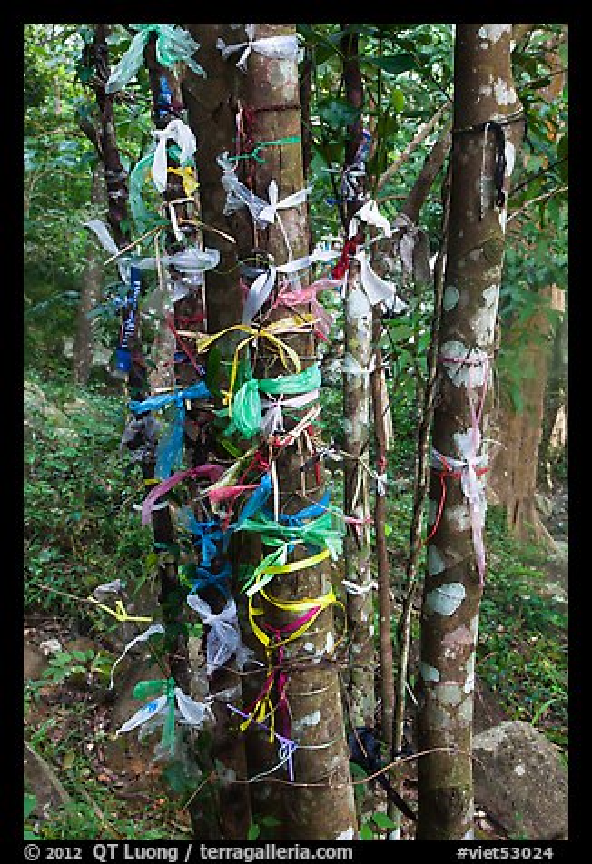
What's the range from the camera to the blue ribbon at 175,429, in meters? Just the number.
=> 2.07
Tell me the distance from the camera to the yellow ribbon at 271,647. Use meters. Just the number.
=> 1.99
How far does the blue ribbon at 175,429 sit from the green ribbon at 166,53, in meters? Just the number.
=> 0.65
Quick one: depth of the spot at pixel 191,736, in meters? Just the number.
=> 2.39
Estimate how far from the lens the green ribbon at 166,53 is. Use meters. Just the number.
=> 1.91
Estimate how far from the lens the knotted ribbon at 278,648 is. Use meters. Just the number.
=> 2.00
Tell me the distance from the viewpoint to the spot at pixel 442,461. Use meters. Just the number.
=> 2.21
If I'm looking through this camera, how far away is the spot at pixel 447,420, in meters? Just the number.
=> 2.21
